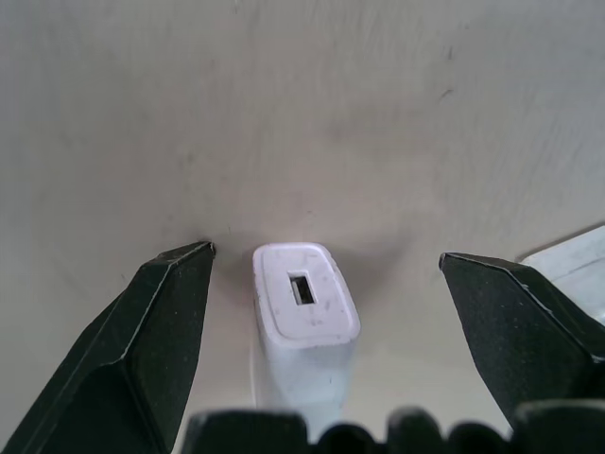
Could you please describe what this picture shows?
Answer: The picture shows a white charger-like block with a rectangular port standing on a pale surface between two dark gripper jaws, with part of a flat, whitish object visible at the right edge.
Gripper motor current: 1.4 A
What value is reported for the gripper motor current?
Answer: The reported gripper motor current is 1.4 A.
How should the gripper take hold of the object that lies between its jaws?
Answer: Gently, by its opposite sides.
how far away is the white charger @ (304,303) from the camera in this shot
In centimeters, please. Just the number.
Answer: 9.7
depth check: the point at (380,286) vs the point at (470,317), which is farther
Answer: point at (380,286)
